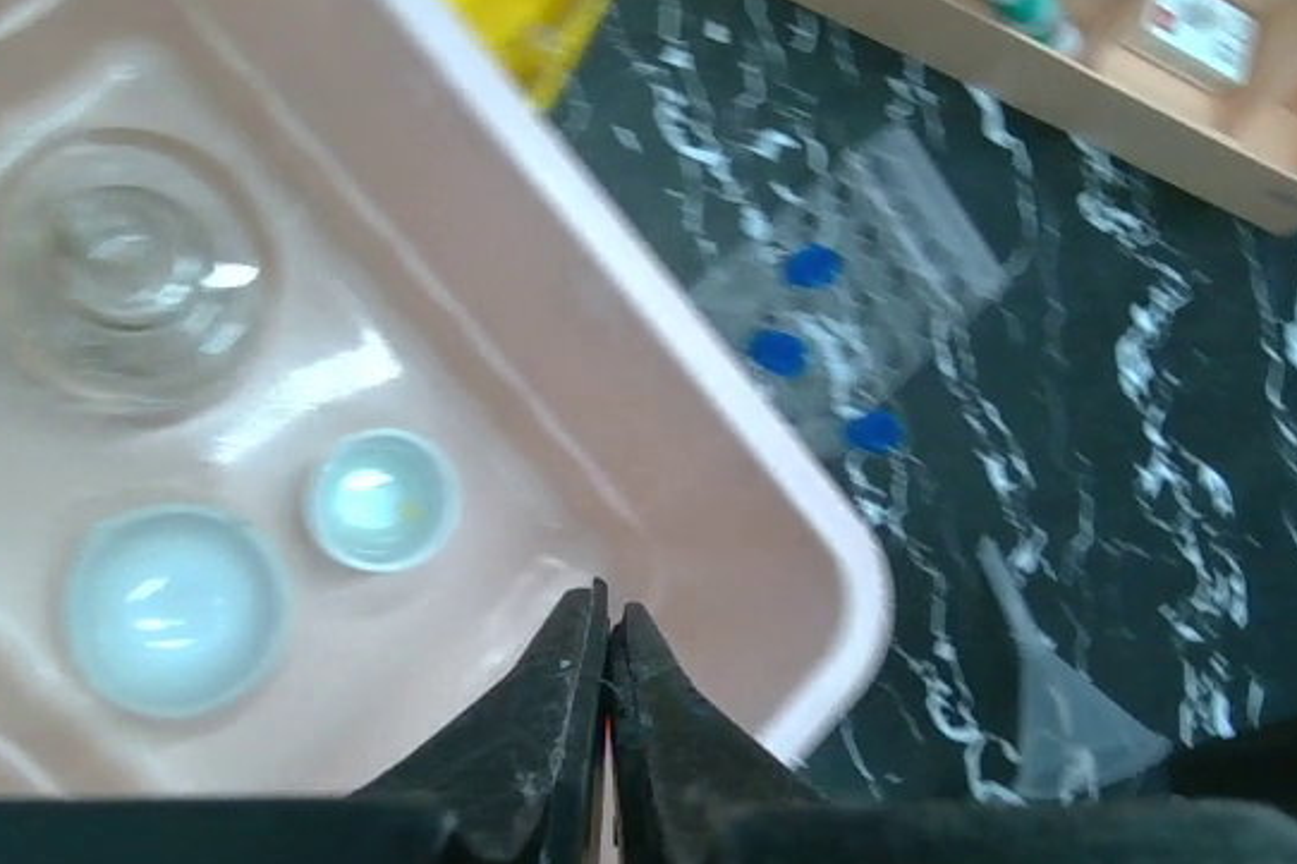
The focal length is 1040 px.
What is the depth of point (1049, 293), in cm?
45.5
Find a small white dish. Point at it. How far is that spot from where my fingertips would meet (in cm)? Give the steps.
Where the fingertips would meet: pixel (606, 612), depth ≈ 14.9 cm
Small white dish: pixel (381, 508), depth ≈ 33.1 cm
Ahead = object depth − fingertip depth = 33.1 − 14.9 = 18.2 cm
Right of the fingertips ≈ -7.4 cm
Down from the fingertips ≈ -1.0 cm
Straight-line distance = √(ahead² + right² + down²) = √(18.2² + (-7.4)² + (-1.0)²) = 19.7 cm
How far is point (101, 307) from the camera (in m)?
0.271
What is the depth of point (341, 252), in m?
0.348
